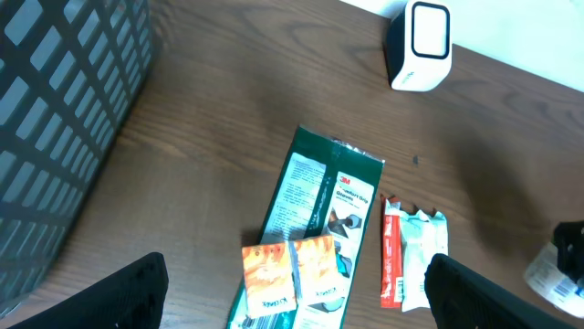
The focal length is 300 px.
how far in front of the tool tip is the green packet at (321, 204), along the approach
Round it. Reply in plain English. 27cm ahead.
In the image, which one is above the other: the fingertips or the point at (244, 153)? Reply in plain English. The point at (244, 153) appears above the fingertips in the image.
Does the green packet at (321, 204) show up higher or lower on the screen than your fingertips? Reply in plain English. In the image, the green packet at (321, 204) appears higher than the fingertips.
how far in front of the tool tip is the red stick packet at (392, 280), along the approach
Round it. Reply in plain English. 22cm ahead.
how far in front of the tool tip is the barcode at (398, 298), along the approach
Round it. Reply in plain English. 21cm ahead.
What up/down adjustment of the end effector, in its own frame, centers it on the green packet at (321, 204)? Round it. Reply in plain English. It's 15cm down.
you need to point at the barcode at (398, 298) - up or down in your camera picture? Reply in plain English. Down from the camera's view.
